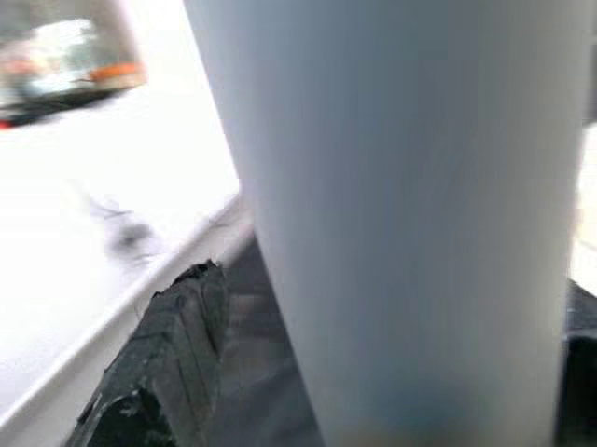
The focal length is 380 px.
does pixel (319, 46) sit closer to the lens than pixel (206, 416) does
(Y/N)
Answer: Y.
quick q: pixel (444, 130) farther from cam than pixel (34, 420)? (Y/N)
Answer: N.
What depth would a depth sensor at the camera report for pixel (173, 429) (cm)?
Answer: That's 6 cm.
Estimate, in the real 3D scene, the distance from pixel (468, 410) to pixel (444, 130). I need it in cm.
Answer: roughly 5 cm
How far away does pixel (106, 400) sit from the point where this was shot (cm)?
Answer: Looks like 6 cm.
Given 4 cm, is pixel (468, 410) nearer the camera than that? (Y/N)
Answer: N.
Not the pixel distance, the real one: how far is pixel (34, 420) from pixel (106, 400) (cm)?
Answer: Around 25 cm, point to point.
